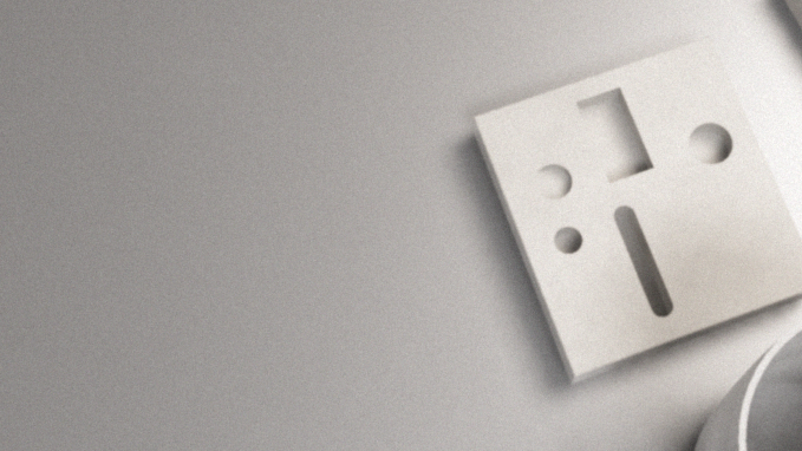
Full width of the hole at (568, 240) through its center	0.4 inches
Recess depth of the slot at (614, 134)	0.4 inches
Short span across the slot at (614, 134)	0.7 inches
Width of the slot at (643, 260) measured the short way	0.3 inches
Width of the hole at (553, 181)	0.6 inches
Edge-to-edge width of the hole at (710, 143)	0.7 inches
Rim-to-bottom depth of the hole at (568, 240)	0.4 inches
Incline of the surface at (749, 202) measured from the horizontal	0°
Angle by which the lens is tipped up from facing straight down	17°
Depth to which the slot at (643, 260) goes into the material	0.5 inches
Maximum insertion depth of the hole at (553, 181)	0.2 inches
